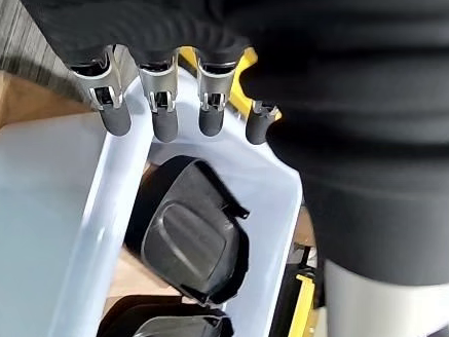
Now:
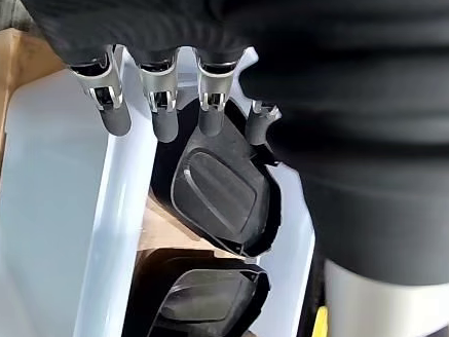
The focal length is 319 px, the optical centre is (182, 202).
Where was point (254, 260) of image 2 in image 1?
[220, 306]
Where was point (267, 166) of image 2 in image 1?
[237, 218]
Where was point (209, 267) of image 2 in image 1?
[173, 314]
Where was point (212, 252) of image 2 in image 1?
[179, 298]
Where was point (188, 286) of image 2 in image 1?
[151, 333]
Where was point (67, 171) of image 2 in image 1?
[43, 219]
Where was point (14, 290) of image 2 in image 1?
out of view
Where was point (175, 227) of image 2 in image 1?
[143, 275]
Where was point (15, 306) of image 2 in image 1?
out of view
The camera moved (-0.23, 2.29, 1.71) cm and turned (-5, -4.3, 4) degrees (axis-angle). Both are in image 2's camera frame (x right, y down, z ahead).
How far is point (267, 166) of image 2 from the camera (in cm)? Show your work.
Match in image 1: (237, 218)
Lens distortion: small
Without the rotation = (237, 218) rotated by (5, 4.3, -4) degrees = (262, 185)
Disparity in y = 185 - 166 = 19 px
Pixels from centre = 185 - 202 = -17 px
Depth = (focal length × move down - pixels from centre × move ahead) / disparity = (319 × 2.29 - (-17) × 1.71) / 19 = (730.51 - (-29.07)) / 19 = 759.58 / 19 = 40.0 cm
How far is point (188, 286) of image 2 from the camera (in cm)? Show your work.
Match in image 1: (151, 333)
Lens distortion: small
Without the rotation = (151, 333) rotated by (5, 4.3, -4) degrees = (184, 302)
Disparity in y = 302 - 286 = 16 px
Pixels from centre = 302 - 202 = 100 px
Depth = (focal length × move down - pixels from centre × move ahead) / disparity = (319 × 2.29 - 100 × 1.71) / 16 = (730.51 - 171) / 16 = 559.51 / 16 = 35.0 cm
